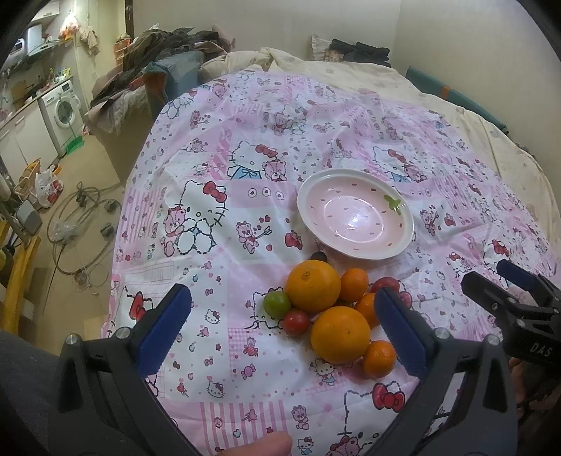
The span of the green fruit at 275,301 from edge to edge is 30 millimeters.
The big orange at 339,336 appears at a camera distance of 182 millimeters.
